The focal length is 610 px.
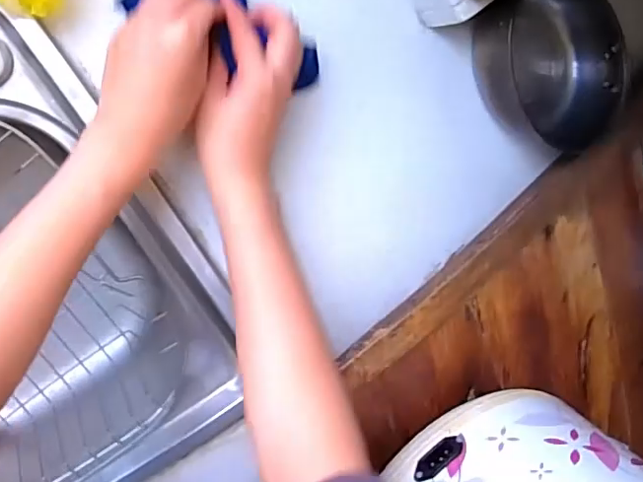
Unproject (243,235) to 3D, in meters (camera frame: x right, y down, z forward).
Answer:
(-0.049, -0.003, 0.380)

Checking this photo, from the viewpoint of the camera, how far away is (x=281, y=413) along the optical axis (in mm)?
349

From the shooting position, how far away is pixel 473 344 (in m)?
0.500

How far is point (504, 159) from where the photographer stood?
1.777 feet

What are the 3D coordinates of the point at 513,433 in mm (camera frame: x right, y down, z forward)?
(150, 137, 423)

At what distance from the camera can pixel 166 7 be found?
1.138 feet

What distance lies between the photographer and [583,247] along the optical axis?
53.5 cm

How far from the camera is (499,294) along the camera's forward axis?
0.501 metres

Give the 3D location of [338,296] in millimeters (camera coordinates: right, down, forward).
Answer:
(15, 45, 503)

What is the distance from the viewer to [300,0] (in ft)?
1.413

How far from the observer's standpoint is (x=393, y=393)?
0.477m

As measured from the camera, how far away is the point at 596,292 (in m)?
0.561
